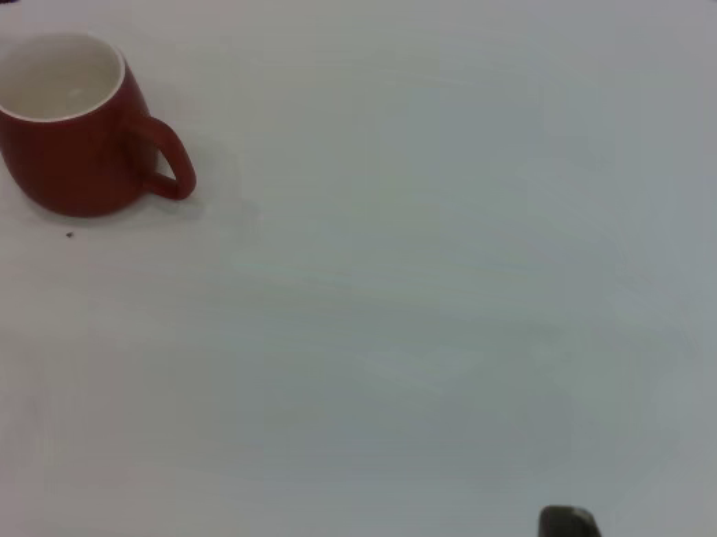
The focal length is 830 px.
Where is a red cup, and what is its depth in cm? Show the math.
Location: (84, 129)
Edges: (71, 34), (108, 213)
Span in the image = √((108 - 71)² + (213 - 34)²) = 183 px
Real span ≈ 10.7 cm
Depth = focal length × real span / span in the image = 830 × 10.7 / 183 = 48.5 cm
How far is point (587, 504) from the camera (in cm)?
47.3
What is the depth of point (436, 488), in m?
0.471
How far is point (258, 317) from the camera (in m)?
0.516
